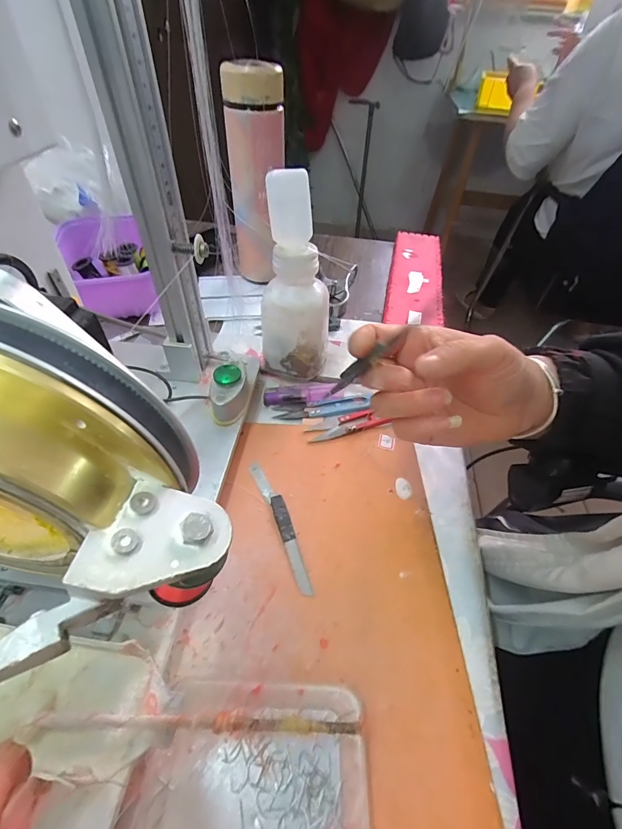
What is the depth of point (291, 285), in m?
0.311
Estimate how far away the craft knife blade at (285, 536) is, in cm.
28.3
